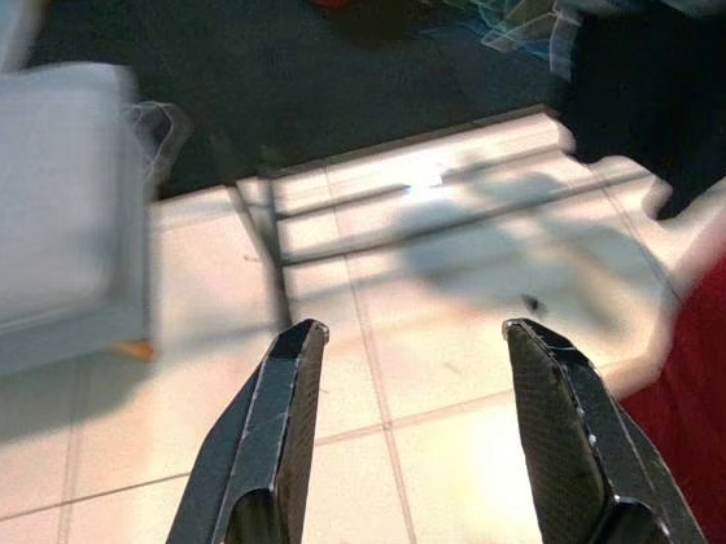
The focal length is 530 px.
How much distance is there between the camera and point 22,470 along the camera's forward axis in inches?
36.07

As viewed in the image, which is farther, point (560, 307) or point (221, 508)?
point (560, 307)

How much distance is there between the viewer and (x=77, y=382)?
988mm

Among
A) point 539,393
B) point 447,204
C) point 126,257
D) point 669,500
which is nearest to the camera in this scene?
point 669,500

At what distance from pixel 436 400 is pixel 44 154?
0.730m

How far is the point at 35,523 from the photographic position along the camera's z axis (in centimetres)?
86.7

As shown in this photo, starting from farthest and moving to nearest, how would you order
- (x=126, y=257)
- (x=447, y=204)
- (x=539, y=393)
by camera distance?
1. (x=447, y=204)
2. (x=126, y=257)
3. (x=539, y=393)

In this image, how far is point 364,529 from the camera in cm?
78.6

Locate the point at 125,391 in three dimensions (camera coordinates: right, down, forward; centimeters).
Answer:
(-42.3, 21.4, 96.1)

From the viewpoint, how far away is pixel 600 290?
91.3cm

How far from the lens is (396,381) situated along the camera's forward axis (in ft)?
2.936

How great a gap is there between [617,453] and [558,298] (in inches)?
35.64

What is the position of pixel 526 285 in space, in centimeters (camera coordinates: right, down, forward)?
(29.8, 2.4, 94.3)

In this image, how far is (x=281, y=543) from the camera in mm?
72

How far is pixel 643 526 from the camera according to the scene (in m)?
0.065

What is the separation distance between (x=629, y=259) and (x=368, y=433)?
0.559 m

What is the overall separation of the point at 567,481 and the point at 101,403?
1.029 meters

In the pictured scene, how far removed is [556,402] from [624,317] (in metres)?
0.899

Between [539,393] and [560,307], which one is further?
[560,307]

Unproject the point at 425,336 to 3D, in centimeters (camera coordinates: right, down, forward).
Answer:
(11.2, 11.2, 92.8)

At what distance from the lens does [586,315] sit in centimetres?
89.2
